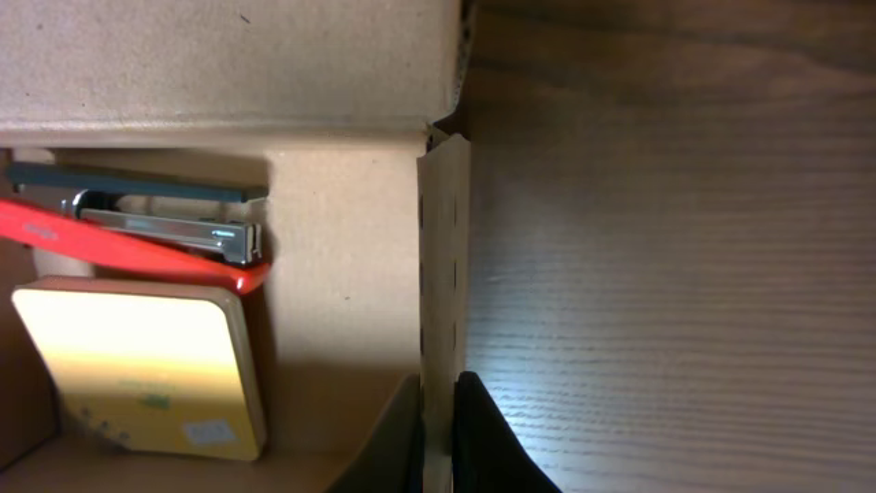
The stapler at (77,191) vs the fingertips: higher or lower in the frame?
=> The stapler at (77,191) is higher in the frame.
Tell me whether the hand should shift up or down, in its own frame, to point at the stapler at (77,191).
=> In the gripper's frame, pointing straight at the stapler at (77,191) requires the gripper to move up.
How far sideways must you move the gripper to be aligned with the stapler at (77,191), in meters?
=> Roughly 0.121 meters to the left for the stapler at (77,191).
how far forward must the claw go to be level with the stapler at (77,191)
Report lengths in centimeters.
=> Close to 7.0 centimeters.
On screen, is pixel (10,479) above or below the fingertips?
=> In the picture, pixel (10,479) is below the fingertips.
